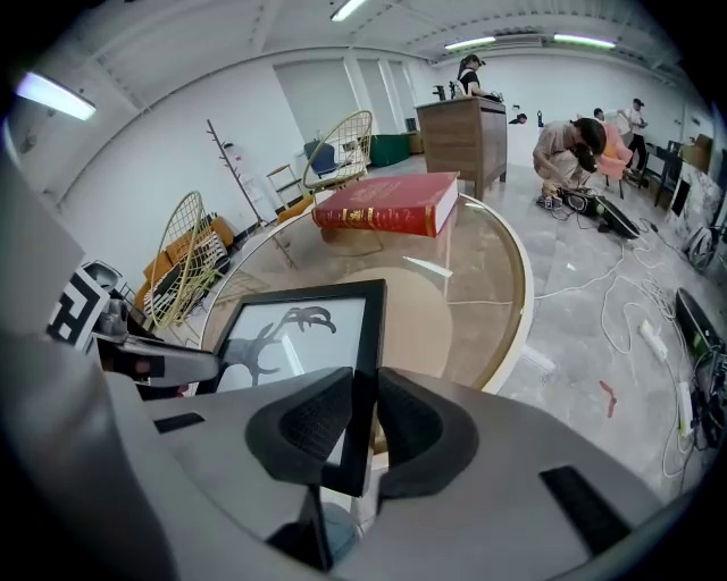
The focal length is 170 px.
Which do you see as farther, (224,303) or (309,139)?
(309,139)

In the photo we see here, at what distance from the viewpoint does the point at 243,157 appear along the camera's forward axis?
1.964m

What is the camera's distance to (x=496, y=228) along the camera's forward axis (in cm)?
22.3

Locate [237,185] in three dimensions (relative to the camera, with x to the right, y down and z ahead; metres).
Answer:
(-2.016, -1.545, 2.139)

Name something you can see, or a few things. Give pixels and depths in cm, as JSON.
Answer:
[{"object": "thick red book", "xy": [387, 205], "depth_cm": 24.7}]

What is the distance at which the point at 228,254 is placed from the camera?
2.119 metres

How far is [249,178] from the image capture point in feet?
6.740

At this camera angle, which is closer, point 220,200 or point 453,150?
point 453,150

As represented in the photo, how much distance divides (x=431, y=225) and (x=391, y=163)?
12.124ft

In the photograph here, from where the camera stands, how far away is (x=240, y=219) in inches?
94.54

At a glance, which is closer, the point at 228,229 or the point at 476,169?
the point at 476,169

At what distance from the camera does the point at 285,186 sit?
6.897 feet

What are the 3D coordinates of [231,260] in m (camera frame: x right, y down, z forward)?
(-1.776, -0.297, 1.932)

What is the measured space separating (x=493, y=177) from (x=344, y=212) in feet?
4.869

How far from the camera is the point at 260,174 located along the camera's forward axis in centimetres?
226.5

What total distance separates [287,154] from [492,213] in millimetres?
3335

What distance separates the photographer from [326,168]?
2.019m

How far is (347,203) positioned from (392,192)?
88mm
